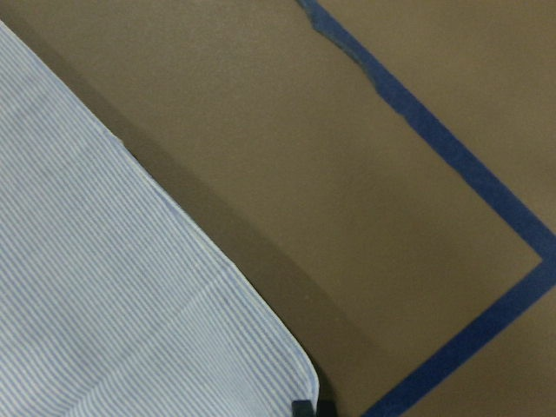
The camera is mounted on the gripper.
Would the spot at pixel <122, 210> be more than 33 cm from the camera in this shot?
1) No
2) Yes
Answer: 1
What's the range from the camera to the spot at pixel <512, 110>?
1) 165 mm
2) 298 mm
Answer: 1
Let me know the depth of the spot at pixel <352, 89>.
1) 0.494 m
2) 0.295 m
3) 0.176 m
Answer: 3
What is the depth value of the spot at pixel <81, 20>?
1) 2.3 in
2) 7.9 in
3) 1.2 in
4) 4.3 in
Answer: 2
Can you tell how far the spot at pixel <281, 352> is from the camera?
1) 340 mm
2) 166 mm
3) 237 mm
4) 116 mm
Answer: 2
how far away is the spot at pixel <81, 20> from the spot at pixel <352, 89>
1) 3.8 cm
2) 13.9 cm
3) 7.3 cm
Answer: 2
